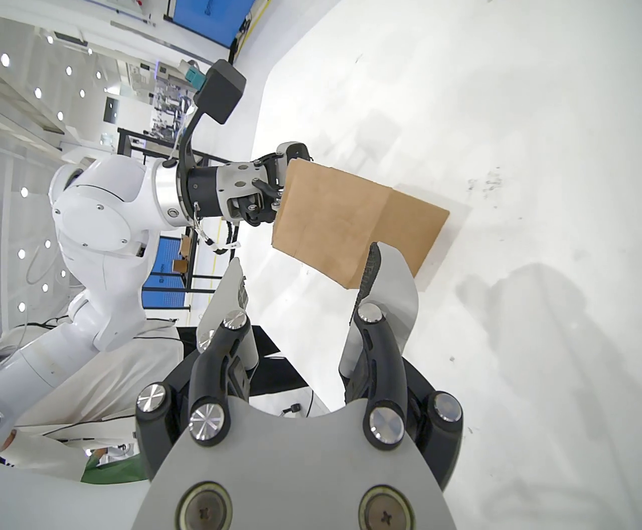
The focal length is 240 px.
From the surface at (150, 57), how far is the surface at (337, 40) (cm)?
Around 447.3 cm

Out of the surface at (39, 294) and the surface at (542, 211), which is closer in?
The surface at (542, 211)

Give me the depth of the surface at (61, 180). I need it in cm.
Around 24.5 cm

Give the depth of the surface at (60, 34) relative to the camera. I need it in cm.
Around 279.6 cm

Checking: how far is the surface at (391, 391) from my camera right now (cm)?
Around 6.1 cm

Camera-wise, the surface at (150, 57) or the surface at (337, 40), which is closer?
The surface at (337, 40)

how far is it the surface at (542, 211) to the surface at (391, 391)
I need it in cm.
Around 17.2 cm

